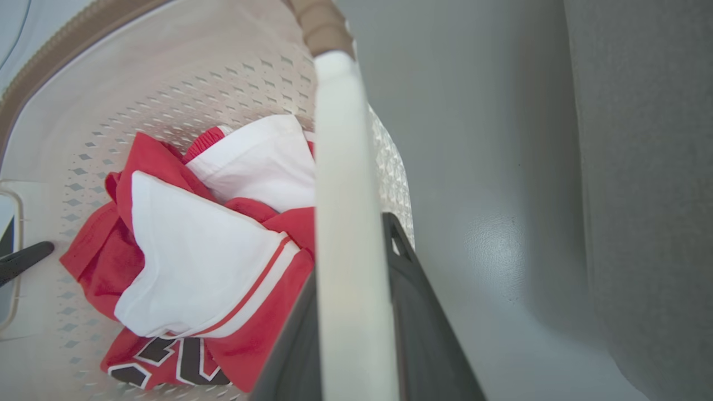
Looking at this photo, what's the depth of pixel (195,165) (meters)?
Somewhere near 0.196 meters.
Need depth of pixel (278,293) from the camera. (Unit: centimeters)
16.9 centimeters from the camera.
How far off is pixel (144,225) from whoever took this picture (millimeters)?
Roughly 176 millimeters.
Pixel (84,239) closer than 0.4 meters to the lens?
Yes
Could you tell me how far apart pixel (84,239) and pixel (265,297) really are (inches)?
My estimate is 6.3 inches.
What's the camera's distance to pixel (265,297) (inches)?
Somewhere near 6.7 inches.
